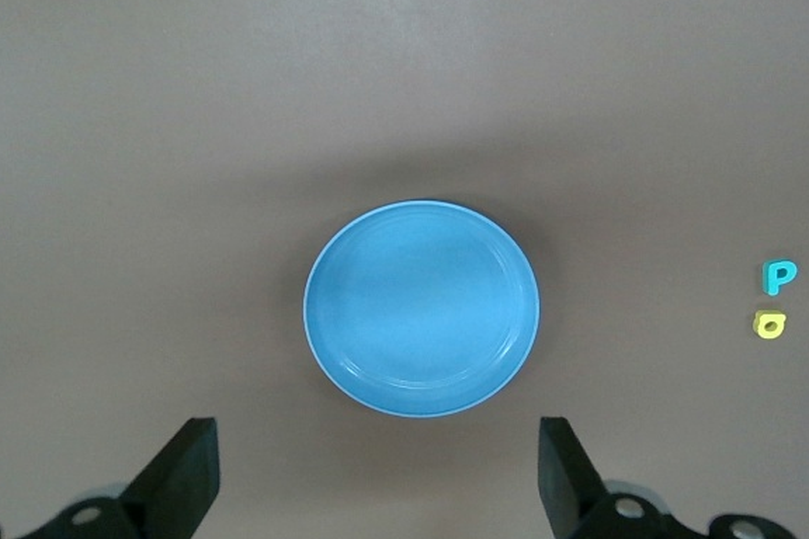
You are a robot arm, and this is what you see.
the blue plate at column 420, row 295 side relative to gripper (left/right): right
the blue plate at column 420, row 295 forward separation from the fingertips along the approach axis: 30.6 cm
